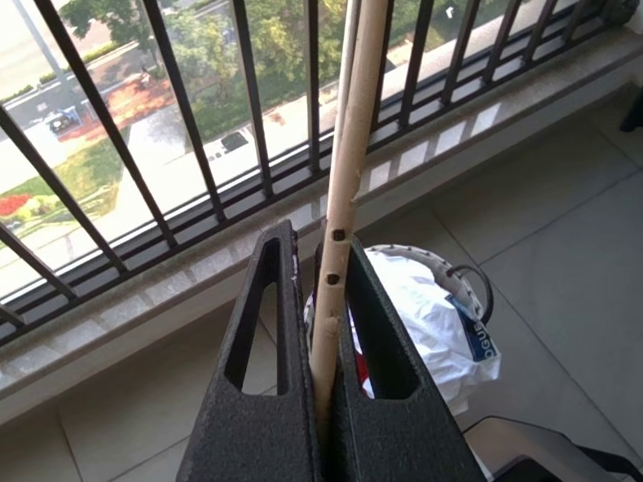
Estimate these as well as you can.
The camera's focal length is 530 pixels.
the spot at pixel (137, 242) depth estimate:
117.7 cm.
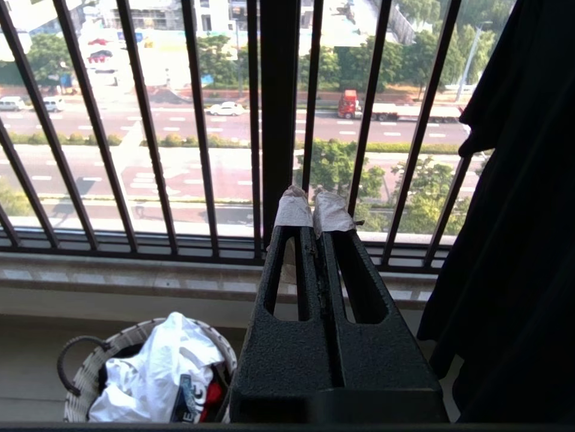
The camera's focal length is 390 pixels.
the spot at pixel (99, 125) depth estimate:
92.8 cm.
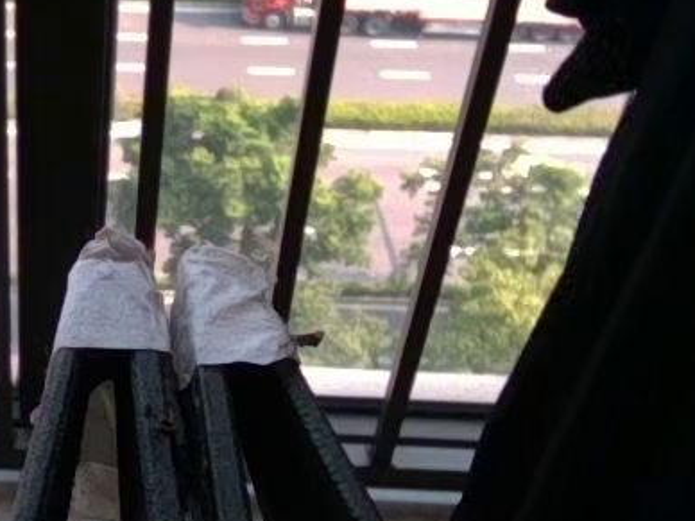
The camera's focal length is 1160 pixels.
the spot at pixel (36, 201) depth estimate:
98.7 cm.
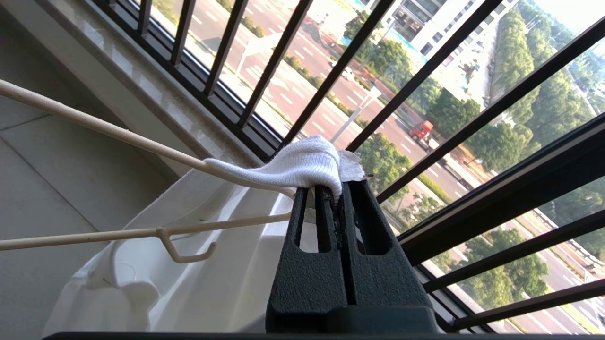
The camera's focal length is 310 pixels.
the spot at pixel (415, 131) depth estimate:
62.4 cm.
